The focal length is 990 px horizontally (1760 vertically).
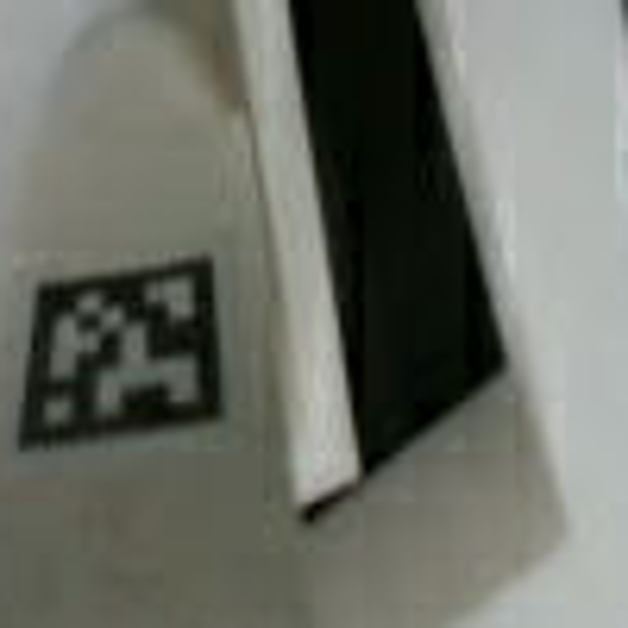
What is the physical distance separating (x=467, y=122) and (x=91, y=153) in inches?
2.05

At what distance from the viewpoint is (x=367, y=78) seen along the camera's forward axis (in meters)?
0.166

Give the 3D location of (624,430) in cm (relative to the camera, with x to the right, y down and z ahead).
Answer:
(4.6, 1.0, 15.9)

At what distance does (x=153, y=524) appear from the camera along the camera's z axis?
87 millimetres

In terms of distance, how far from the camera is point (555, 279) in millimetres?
150

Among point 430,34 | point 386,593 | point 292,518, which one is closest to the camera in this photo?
point 292,518

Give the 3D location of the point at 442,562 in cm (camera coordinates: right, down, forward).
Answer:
(2.1, 2.3, 17.2)

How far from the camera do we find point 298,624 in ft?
0.262

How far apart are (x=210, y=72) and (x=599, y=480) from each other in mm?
70

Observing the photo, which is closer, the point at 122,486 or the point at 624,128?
the point at 122,486

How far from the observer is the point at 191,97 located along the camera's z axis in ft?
0.497

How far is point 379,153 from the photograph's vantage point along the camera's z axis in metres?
0.170

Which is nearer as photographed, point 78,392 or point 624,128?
point 78,392

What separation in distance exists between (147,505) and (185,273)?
1.07 inches

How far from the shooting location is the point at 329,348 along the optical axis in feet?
0.475

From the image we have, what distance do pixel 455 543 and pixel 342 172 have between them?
4.0cm

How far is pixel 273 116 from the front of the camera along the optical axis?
13.7cm

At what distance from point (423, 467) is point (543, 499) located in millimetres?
23

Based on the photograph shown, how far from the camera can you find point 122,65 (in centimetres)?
15.4

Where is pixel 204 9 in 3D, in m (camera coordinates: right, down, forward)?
(-0.017, -0.027, 0.157)

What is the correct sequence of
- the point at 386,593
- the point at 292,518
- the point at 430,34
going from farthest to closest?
the point at 386,593
the point at 430,34
the point at 292,518

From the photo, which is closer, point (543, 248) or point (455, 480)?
point (543, 248)
